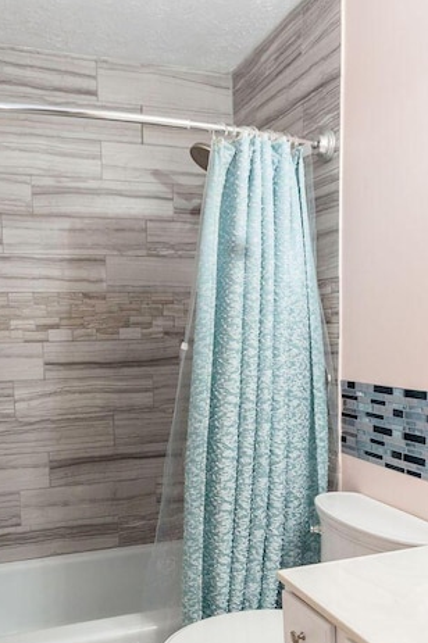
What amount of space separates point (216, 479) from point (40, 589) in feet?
3.76

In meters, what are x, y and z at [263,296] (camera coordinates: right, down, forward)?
(0.14, -0.06, 1.92)

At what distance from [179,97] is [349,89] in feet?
3.10

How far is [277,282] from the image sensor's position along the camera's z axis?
76.5 inches

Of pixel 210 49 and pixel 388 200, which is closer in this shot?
pixel 388 200

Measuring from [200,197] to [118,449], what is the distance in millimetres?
1151

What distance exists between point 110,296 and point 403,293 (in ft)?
4.28

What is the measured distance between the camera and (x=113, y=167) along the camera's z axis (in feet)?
8.78

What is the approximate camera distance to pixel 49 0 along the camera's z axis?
2213mm

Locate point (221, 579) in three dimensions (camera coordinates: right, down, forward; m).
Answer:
(0.02, 0.79, 1.82)

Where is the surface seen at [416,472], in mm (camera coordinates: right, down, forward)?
(541, 411, 1662)

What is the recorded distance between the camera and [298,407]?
6.35 ft

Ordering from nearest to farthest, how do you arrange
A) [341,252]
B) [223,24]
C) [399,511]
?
[399,511] → [341,252] → [223,24]

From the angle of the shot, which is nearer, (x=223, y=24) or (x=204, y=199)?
(x=204, y=199)

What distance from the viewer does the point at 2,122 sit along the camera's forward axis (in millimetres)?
2507

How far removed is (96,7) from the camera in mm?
2267

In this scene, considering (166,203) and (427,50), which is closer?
(427,50)

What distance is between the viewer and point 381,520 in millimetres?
1641

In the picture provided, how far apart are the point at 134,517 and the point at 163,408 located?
1.64 feet

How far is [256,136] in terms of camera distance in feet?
6.48

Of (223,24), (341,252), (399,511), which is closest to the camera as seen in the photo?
(399,511)

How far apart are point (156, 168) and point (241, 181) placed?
907mm

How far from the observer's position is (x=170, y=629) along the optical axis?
1934mm
